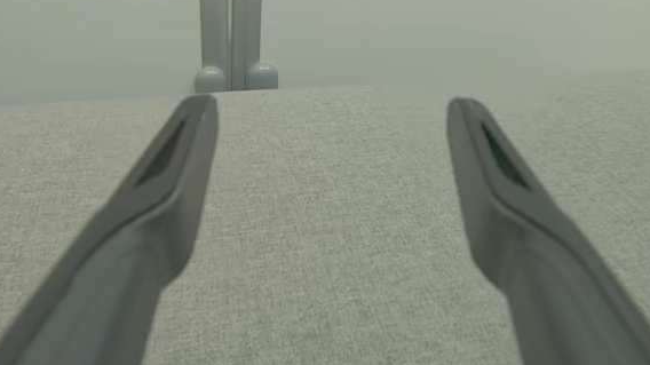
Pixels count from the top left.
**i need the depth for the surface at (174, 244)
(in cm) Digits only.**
8.5

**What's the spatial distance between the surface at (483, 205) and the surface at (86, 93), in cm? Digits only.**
67.3

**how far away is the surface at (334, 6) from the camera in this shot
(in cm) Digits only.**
69.5

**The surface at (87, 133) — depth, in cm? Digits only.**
32.9

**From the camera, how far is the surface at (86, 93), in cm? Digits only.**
67.5

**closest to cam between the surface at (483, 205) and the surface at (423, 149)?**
surface at (483, 205)

